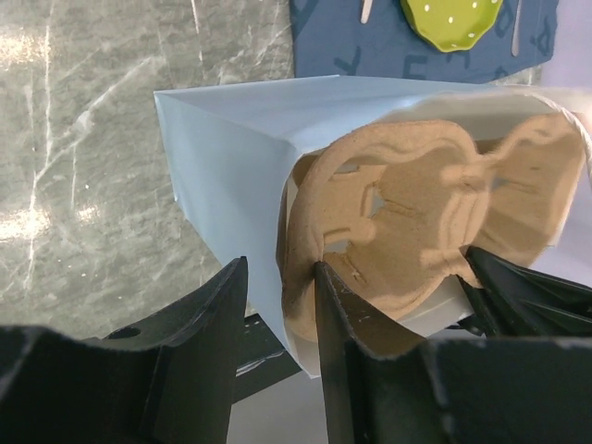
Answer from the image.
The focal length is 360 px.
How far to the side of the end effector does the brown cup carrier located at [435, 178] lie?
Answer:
8 centimetres right or so.
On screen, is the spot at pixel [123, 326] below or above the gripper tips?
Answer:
In the picture, the spot at pixel [123, 326] is below the gripper tips.
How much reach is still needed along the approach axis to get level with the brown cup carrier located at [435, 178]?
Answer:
I'd say 5 centimetres.
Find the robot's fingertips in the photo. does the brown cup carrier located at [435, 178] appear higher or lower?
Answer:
In the photo, the brown cup carrier located at [435, 178] appears higher than the robot's fingertips.
